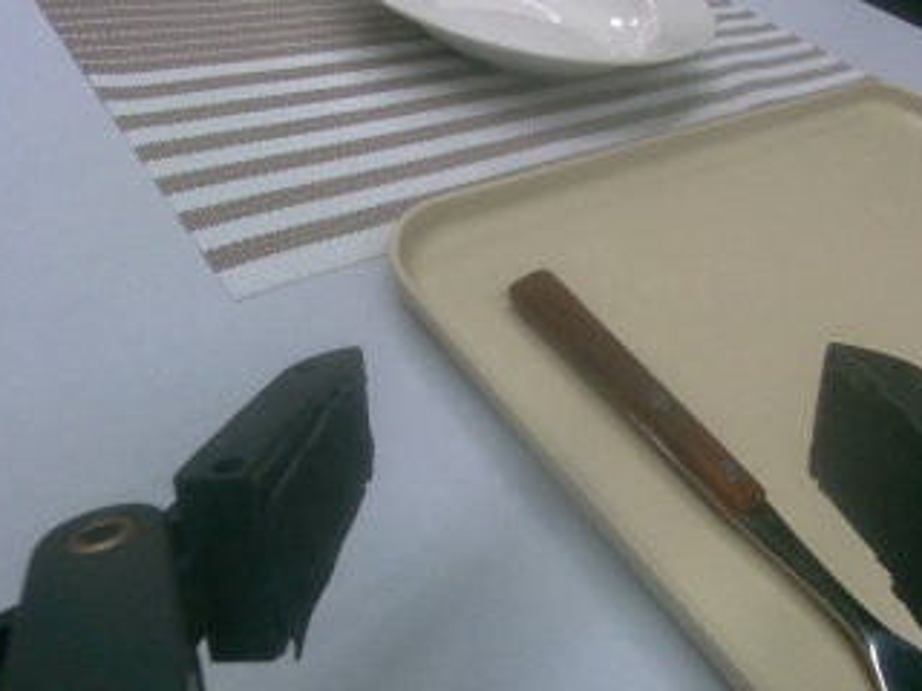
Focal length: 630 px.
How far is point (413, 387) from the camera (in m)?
0.186
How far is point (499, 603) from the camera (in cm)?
14.8
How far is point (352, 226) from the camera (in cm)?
22.8
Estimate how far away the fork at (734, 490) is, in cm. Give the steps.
Physical size ≈ 1.3 cm
Endpoints: (717, 507), (750, 475)
Size in pixels = √((750 - 717)² + (507 - 475)²) = 46 px
Depth = focal length × physical size / size in pixels = 630 × 1.3 / 46 = 17.8 cm
